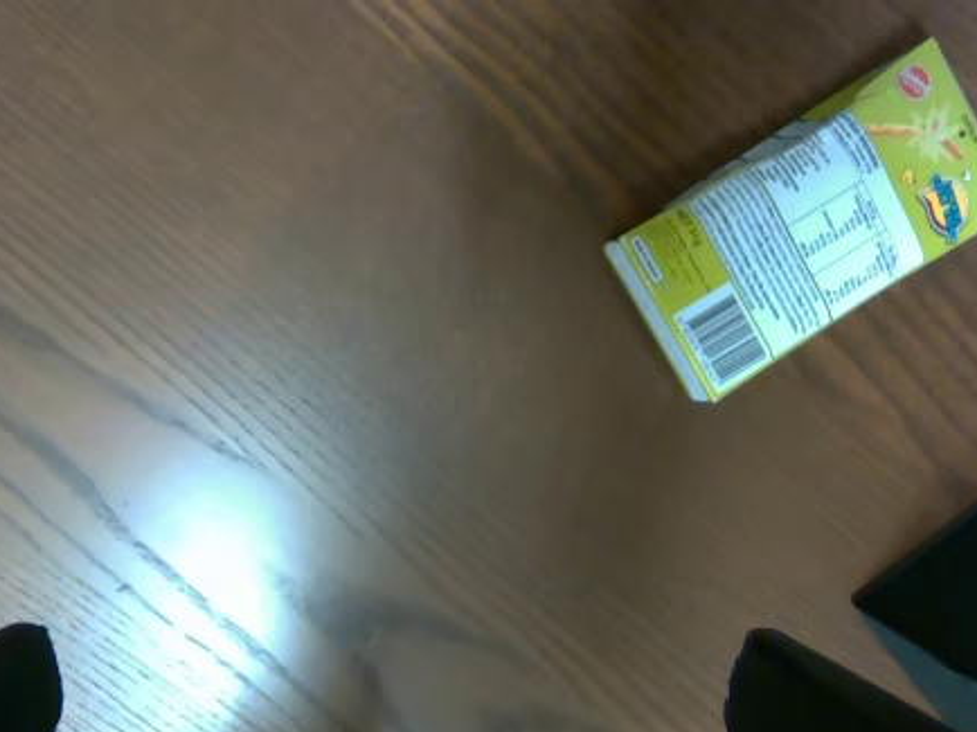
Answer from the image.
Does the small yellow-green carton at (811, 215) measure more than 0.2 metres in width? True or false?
False.

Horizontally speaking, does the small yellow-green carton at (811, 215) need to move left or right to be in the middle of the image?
left

